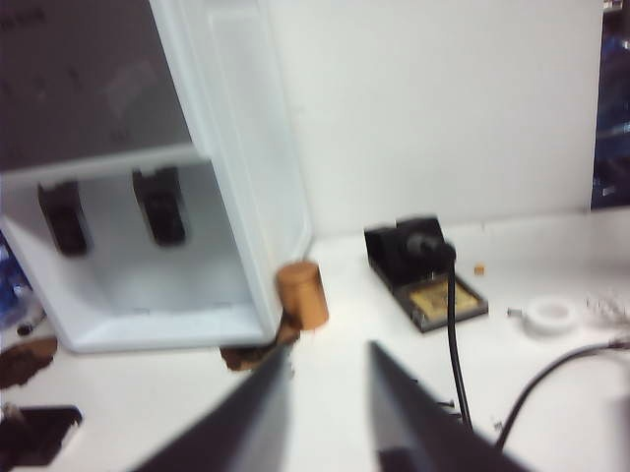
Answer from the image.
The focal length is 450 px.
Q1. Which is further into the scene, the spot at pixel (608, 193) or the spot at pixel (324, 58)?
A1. The spot at pixel (608, 193)

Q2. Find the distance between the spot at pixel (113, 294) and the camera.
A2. 51.5 cm

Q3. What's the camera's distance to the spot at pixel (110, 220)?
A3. 44.8 cm

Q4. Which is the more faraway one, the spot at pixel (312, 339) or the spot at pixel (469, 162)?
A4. The spot at pixel (469, 162)

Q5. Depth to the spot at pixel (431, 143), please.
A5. 58.5 cm

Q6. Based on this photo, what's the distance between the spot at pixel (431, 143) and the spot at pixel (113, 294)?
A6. 43.2 cm

